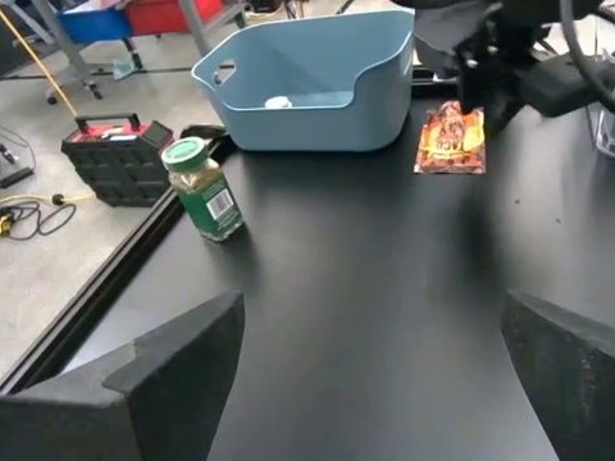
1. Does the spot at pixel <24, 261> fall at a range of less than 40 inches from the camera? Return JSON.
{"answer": false}
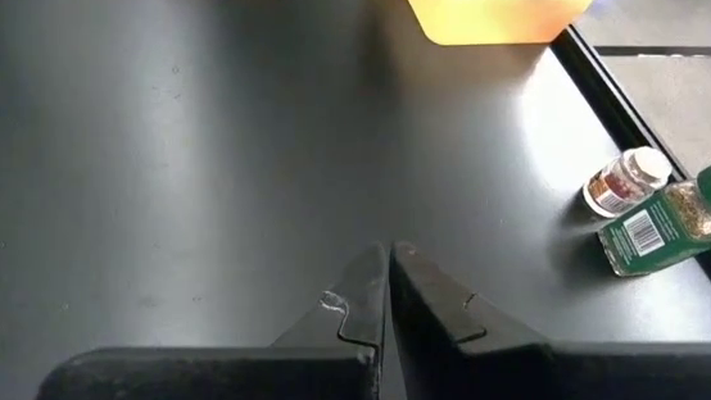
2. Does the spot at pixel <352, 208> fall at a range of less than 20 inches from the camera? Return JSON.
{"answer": true}
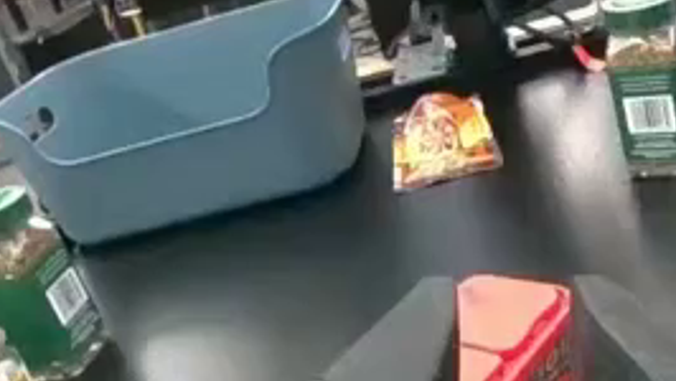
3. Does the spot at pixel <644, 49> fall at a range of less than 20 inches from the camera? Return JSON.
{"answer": true}
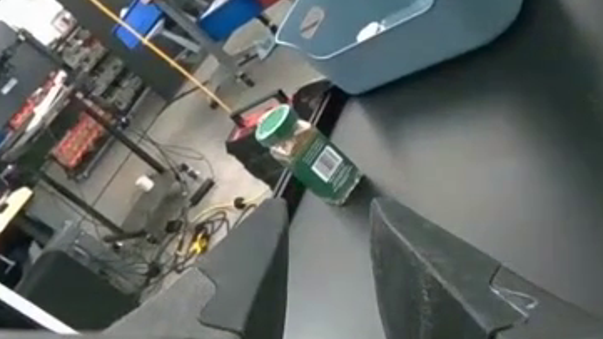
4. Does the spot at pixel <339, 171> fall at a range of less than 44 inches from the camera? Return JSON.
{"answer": true}
